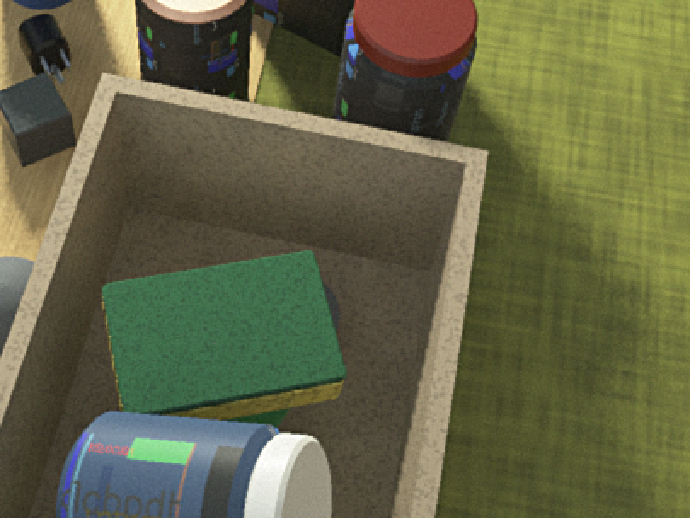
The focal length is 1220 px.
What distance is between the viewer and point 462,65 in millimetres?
635

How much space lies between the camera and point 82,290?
0.635 metres

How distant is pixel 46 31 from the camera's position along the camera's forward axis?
2.400ft

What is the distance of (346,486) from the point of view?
2.129 ft

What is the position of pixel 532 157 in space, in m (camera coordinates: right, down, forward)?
(0.116, -0.063, 0.764)

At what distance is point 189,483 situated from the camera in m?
0.476

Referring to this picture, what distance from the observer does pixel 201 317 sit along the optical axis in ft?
1.902

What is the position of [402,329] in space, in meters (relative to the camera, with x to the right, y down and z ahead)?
(0.032, 0.040, 0.695)

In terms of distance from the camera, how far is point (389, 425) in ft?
2.190

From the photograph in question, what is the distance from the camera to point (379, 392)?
2.217 ft

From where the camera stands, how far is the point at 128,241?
2.310ft

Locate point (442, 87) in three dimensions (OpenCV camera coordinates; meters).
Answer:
(0.050, -0.089, 0.633)
